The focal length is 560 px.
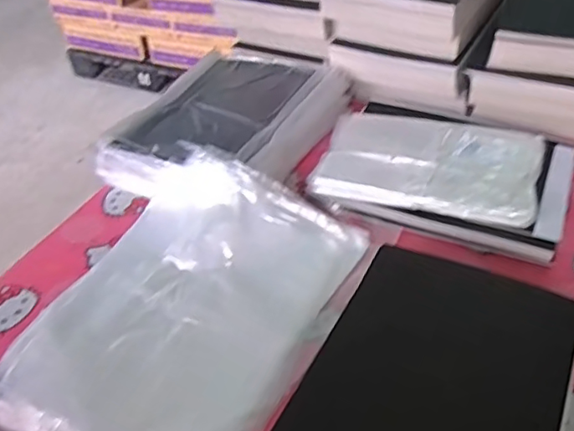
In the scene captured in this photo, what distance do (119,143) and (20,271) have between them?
10.39 inches

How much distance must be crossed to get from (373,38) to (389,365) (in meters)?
0.740

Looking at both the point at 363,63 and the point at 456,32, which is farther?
the point at 363,63

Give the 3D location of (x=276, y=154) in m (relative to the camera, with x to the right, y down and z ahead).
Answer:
(-0.018, -0.105, 0.966)

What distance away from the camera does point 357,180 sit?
0.905 metres

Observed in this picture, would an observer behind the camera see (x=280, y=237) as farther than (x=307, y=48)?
No

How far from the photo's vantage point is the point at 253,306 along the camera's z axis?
0.759 meters

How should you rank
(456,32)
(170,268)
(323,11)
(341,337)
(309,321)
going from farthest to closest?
(323,11) → (456,32) → (170,268) → (309,321) → (341,337)

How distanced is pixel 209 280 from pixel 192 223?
0.355ft

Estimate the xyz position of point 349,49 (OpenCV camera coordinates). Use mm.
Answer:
(130, -345, 1171)

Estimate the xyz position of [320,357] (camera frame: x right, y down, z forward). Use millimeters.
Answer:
(37, 157, 614)

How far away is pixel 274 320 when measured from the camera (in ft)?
2.415

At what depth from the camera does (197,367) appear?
2.242 ft

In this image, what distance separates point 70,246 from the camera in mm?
880

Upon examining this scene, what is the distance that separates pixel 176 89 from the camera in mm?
1116

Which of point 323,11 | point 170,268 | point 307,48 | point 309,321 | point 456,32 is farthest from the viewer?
point 307,48

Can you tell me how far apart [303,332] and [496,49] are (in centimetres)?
65.9

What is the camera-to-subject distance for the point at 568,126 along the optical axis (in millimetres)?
1031

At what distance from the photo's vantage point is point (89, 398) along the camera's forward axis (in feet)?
2.146

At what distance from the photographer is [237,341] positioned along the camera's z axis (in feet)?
2.348

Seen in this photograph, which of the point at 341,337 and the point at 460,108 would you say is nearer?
the point at 341,337

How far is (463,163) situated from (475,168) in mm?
21

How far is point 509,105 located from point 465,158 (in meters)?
0.253
